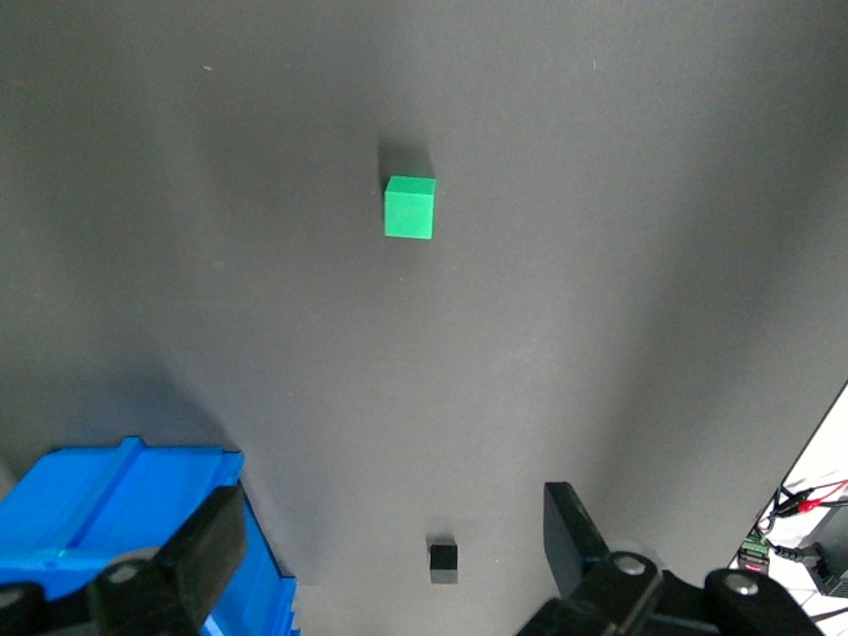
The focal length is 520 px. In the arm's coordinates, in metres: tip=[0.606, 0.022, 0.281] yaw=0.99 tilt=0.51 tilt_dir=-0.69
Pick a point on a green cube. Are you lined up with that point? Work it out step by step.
Green cube: pixel (411, 195)
Where the gripper would land: (433, 213)
Gap right in the image ≈ -0.016 m
Gap up in the image ≈ 0.013 m
Image right, in the arm's axes = (cos(yaw), sin(yaw)) = (cos(0.99), sin(0.99)) = (0.549, 0.836)
Image up, in the arm's axes = (-sin(yaw), cos(yaw)) = (-0.836, 0.549)
Move = gap right × image right + gap up × image up = -0.016 × (0.549, 0.836) + 0.013 × (-0.836, 0.549) = (-0.020, -0.006) m
New position = tip + move = (0.606, 0.022) + (-0.020, -0.006) = (0.586, 0.016) m
Length of the move = √((-0.020)² + (-0.006)²) = 0.021 m
Lined up (within 0.02 m)? 0.021 ≥ 0.02, so no
